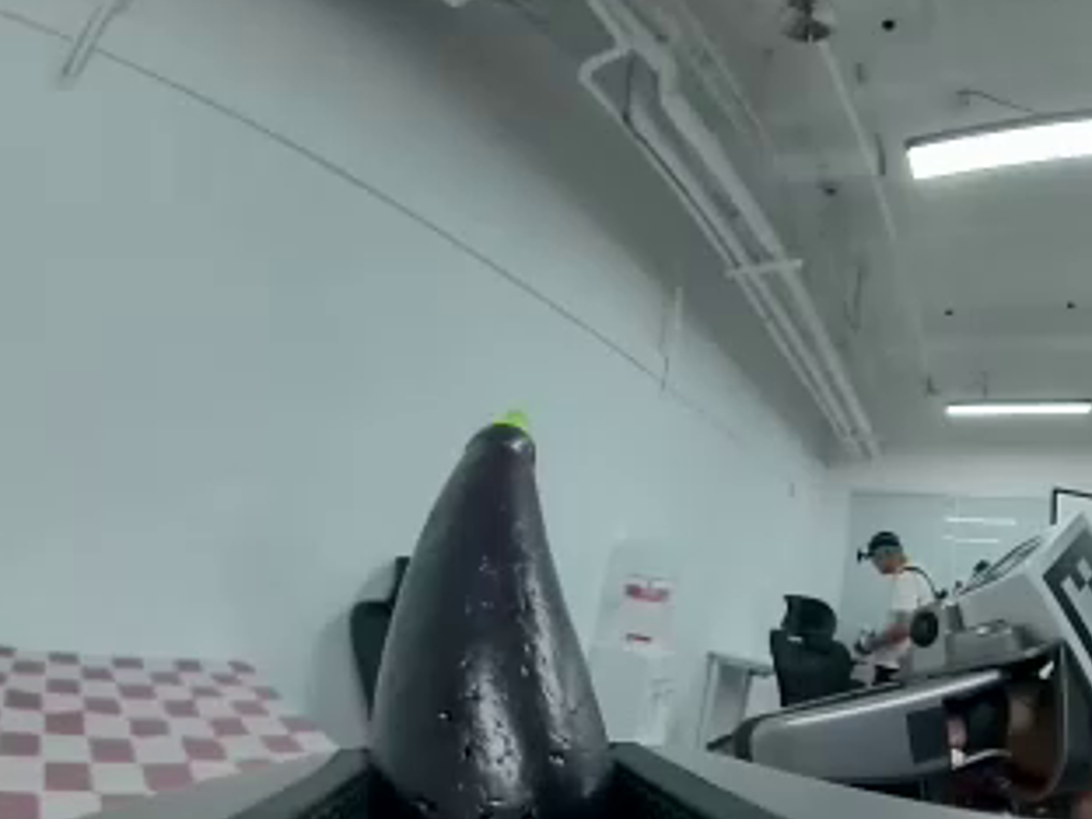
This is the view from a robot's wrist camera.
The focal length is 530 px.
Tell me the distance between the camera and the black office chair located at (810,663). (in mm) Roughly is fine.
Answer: Roughly 2100 millimetres from the viewpoint.
